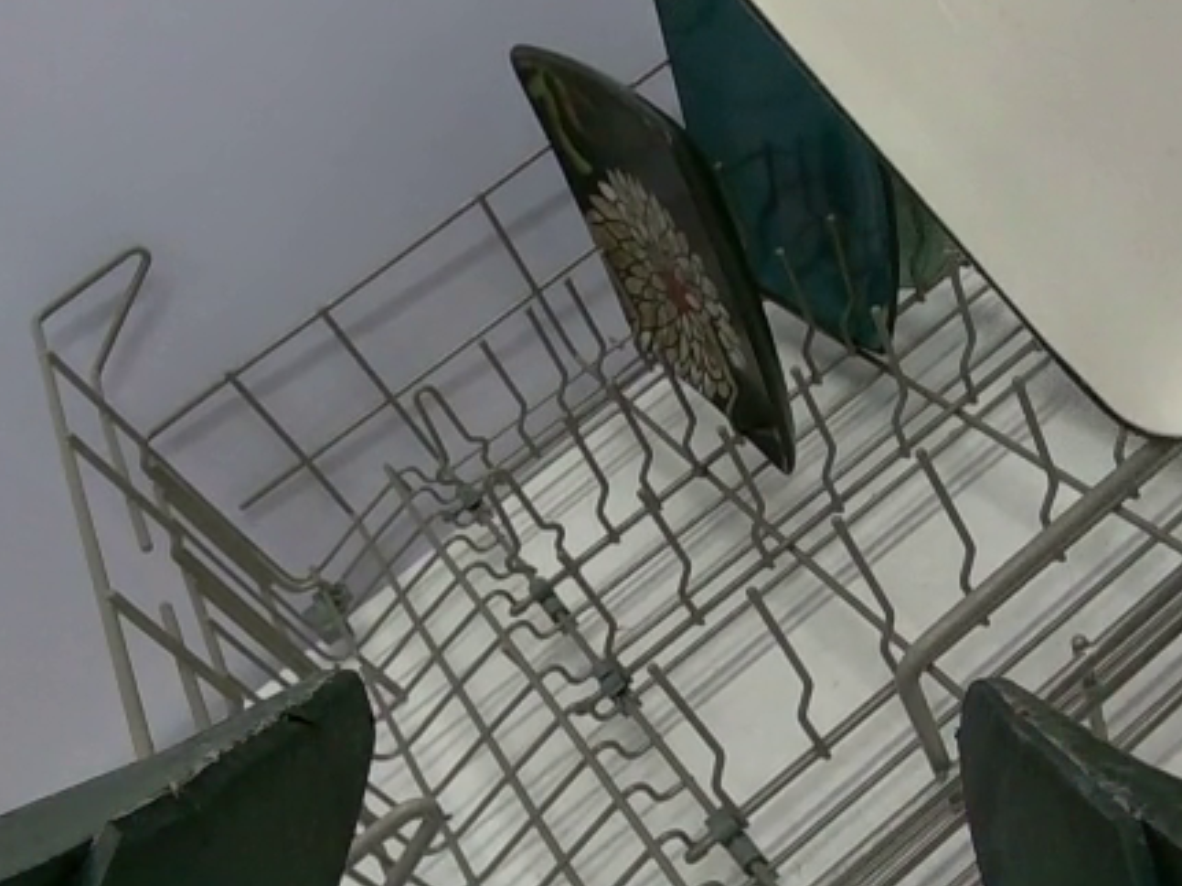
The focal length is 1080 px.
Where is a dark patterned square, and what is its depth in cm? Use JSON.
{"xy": [667, 250], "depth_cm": 51.1}
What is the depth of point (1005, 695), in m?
0.131
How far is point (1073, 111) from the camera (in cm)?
22.2
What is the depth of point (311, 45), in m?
0.527
